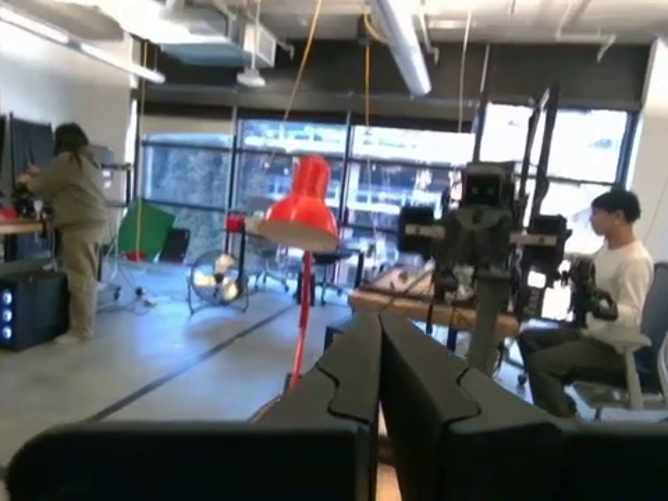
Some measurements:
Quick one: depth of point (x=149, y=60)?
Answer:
5.7 metres
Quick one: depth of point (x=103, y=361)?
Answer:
3.1 metres
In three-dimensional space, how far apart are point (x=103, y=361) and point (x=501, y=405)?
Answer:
3.6 metres
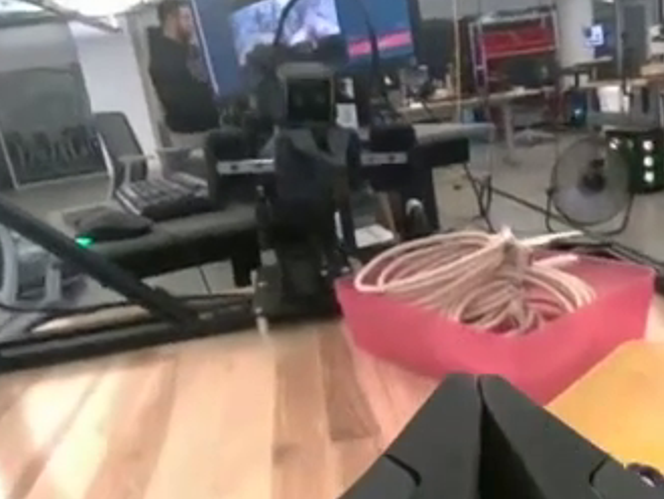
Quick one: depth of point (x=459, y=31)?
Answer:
4.2 metres
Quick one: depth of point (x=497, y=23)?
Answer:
4.2 metres
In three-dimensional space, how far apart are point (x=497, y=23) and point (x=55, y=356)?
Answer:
4.0 metres
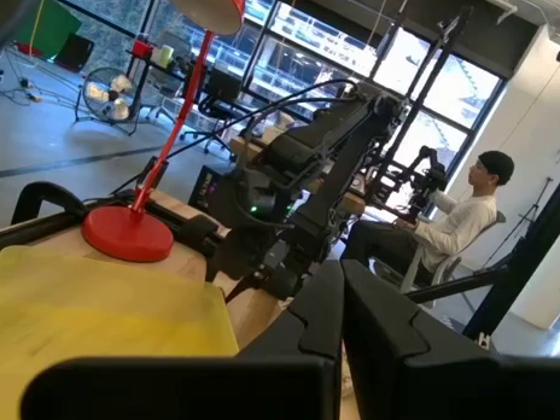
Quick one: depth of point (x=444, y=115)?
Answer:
4.6 metres
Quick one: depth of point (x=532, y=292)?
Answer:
4.2 metres
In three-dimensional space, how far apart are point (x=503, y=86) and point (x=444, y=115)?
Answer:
0.7 metres
